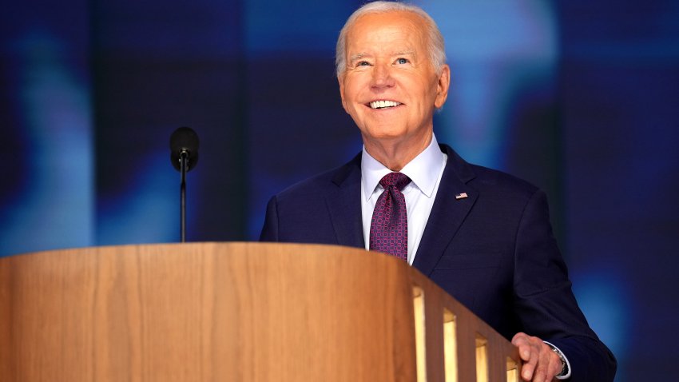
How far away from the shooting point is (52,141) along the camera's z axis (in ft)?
26.7

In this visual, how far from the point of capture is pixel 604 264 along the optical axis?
7.92 m

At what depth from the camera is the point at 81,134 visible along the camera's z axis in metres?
8.20

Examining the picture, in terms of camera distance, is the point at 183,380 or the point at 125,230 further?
the point at 125,230

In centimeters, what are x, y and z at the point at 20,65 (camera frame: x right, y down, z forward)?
(-109, -43, 819)

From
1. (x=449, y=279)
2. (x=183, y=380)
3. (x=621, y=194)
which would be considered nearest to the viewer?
(x=183, y=380)

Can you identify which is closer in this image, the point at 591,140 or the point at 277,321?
the point at 277,321

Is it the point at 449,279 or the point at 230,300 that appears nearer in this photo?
the point at 230,300

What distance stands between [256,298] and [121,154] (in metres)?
5.10

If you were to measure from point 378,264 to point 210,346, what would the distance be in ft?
0.94

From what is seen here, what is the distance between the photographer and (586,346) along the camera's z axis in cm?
495

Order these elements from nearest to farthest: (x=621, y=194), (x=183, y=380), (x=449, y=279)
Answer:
(x=183, y=380)
(x=449, y=279)
(x=621, y=194)

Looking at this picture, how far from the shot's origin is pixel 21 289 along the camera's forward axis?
3.26 metres

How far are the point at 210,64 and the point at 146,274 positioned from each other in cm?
519

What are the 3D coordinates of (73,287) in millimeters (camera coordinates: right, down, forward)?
(-355, 128, 3180)

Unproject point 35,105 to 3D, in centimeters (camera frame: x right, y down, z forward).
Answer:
(-104, -29, 815)

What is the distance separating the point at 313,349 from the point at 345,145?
16.7 feet

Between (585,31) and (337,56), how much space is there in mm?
2158

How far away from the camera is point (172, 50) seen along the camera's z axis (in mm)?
8336

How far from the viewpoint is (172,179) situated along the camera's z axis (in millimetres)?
8148

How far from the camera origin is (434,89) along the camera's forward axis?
600 cm

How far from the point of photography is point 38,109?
26.7 ft

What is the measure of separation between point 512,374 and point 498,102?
159 inches
